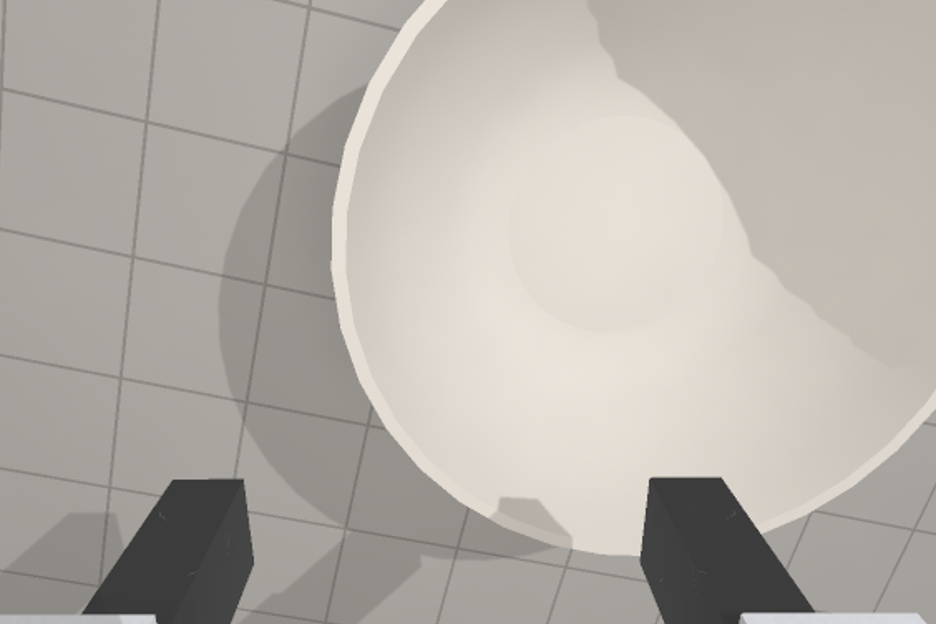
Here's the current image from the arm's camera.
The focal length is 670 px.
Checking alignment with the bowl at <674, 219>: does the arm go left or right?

Right.

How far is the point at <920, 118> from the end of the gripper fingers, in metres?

Approximately 0.14m.

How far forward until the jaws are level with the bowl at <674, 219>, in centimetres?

Approximately 8cm.

